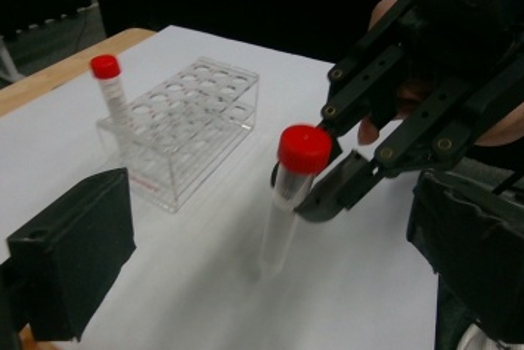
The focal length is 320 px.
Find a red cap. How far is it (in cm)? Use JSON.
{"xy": [304, 148], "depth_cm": 12.6}
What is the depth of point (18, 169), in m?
0.330
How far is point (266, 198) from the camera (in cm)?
31.5
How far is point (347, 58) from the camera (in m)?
0.175
